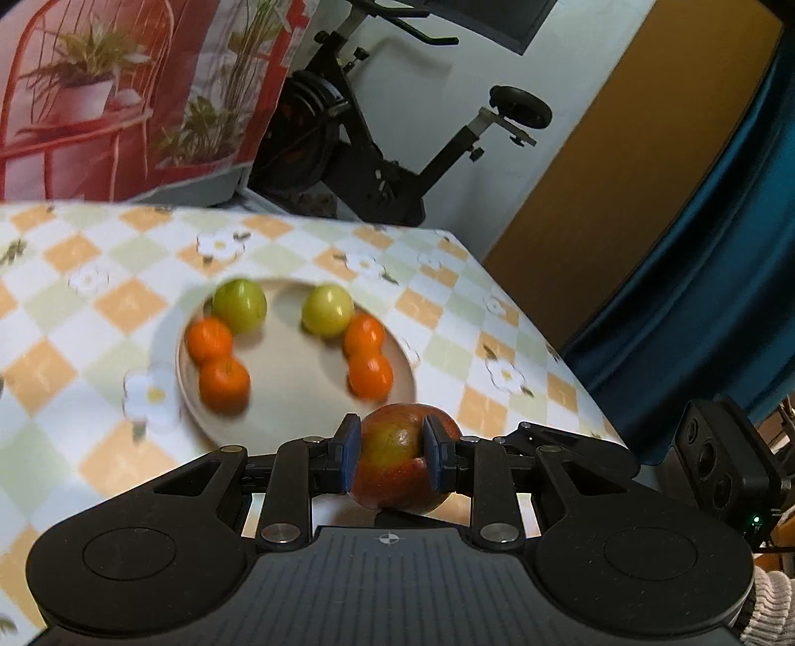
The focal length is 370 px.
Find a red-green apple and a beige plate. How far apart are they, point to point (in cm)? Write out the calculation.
Red-green apple: pixel (392, 462), depth ≈ 15.4 cm
Beige plate: pixel (298, 397), depth ≈ 28.4 cm
Difference across the image ≈ 7.3 cm
Depth difference = 28.4 - 15.4 = 13.0 cm
Distance = sqrt(difference across the image^2 + depth difference^2) = sqrt(7.3^2 + 13.0^2) = 14.9 cm
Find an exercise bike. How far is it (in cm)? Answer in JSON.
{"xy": [377, 163], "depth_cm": 102.1}
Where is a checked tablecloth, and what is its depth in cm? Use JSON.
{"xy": [99, 308], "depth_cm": 24.8}
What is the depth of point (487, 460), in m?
0.09
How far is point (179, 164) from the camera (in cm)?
86.5
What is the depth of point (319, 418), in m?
0.28
